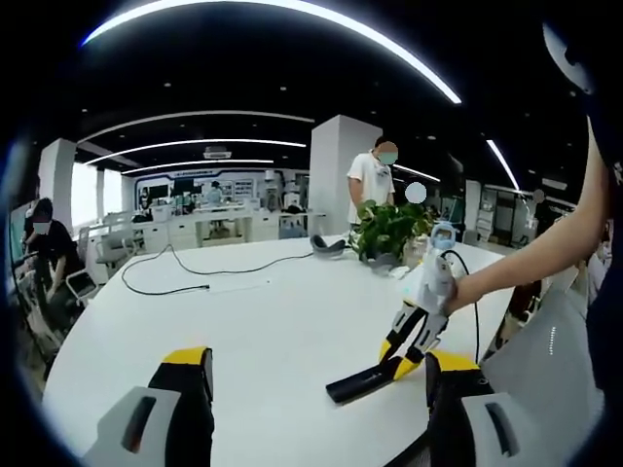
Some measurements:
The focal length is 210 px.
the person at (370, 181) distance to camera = 161 centimeters.
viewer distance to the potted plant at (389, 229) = 80 centimeters.
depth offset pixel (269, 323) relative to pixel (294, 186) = -445 centimeters.
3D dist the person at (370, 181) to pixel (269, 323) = 148 centimeters.
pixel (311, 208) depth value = 372 centimeters.
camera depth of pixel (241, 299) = 53 centimeters.
